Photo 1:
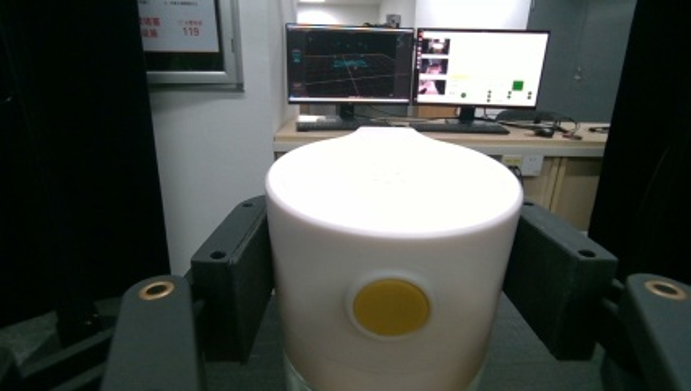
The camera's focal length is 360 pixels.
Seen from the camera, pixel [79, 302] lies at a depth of 4 ft.
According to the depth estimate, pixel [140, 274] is 4 ft from the camera.
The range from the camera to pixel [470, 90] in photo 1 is 5 ft.
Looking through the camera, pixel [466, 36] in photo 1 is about 5 ft away.
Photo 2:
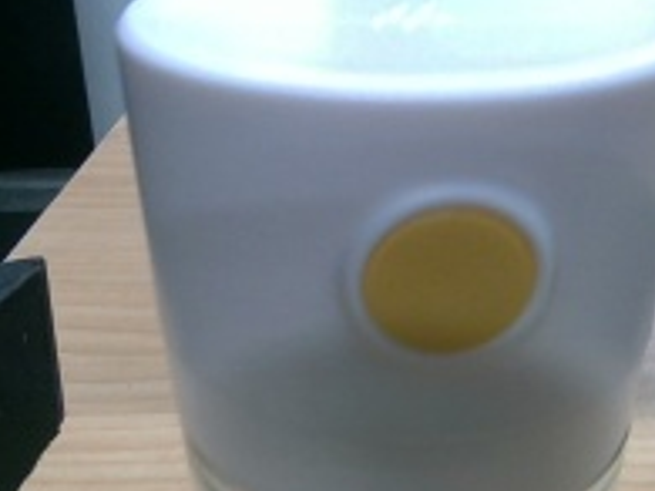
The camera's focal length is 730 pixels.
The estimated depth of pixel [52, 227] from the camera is 1 ft.
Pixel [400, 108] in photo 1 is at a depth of 6 ft.
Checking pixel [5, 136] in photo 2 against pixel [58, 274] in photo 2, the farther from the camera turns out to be pixel [5, 136] in photo 2.
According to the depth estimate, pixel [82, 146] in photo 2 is 5 ft from the camera.
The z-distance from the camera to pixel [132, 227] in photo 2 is 1 ft.
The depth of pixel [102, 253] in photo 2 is 1 ft.
